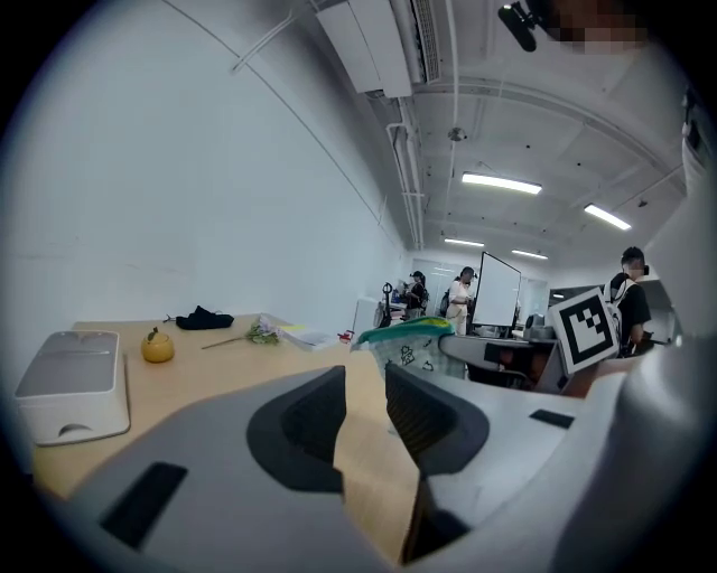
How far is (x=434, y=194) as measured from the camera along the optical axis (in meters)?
3.938

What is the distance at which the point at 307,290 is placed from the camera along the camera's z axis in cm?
141.1

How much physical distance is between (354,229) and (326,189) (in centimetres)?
71.7

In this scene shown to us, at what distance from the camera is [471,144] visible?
205.0 cm

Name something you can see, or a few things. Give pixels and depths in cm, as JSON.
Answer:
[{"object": "pouch", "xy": [411, 344], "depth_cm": 21.8}]

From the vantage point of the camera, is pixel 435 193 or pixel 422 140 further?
pixel 435 193

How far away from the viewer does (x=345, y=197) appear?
1.705 metres

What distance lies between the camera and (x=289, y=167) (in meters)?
0.956

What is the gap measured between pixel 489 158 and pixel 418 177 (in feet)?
4.966

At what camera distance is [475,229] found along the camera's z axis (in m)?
4.694

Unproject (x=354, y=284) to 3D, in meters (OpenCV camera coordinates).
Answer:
(-0.103, -0.002, 2.302)

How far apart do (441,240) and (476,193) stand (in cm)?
179.1

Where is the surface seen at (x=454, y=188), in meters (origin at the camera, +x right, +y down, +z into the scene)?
(2.212, -2.324, 3.457)

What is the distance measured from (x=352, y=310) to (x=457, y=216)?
4.595 metres

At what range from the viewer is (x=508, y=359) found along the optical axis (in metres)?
0.130

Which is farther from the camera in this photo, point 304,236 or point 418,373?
point 304,236

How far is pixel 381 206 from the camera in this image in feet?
9.177

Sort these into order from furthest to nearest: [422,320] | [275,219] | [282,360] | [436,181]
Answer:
1. [436,181]
2. [275,219]
3. [282,360]
4. [422,320]
